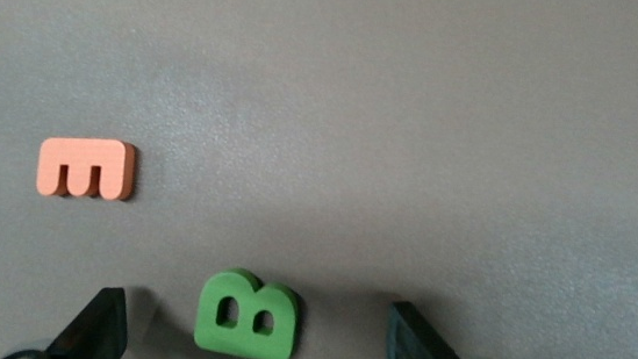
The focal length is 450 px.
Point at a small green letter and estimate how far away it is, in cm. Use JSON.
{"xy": [243, 336], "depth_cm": 14.0}
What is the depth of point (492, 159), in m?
0.144
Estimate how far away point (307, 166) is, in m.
0.151
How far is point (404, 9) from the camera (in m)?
0.152
